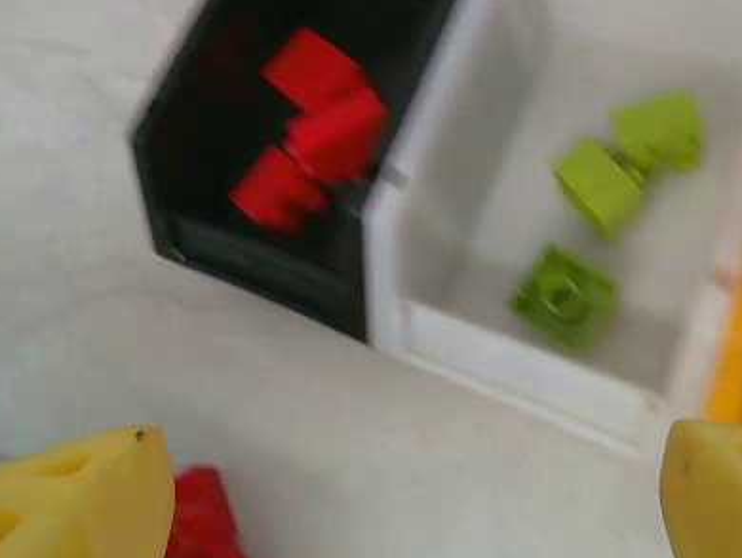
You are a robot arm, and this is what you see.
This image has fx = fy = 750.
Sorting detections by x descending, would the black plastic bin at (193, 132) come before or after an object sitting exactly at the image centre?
after

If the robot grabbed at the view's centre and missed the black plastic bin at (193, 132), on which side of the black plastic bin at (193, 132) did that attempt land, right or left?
right

